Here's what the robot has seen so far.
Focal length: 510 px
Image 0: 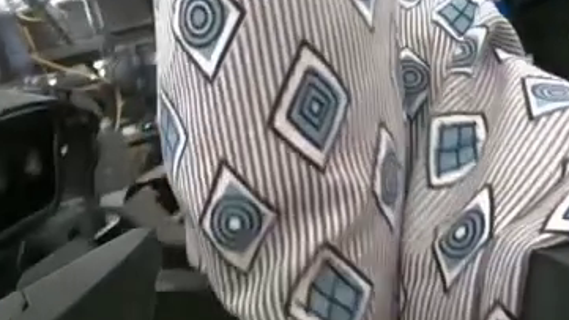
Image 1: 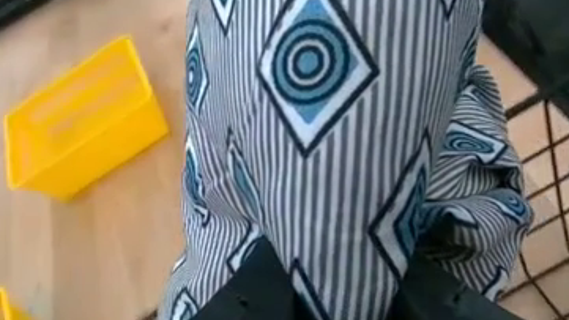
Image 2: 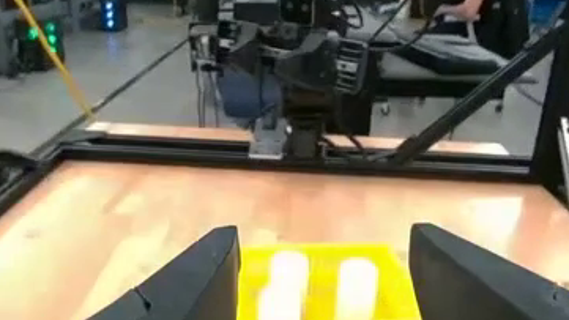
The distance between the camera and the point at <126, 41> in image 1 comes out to 0.51 meters.
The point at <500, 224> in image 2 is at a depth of 0.65 meters.
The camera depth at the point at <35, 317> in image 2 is 0.44 meters.
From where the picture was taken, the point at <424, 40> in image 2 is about 1.34 meters away.
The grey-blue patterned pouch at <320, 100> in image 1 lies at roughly 0.08 meters from the camera.
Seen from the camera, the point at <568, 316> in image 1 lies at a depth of 0.29 meters.
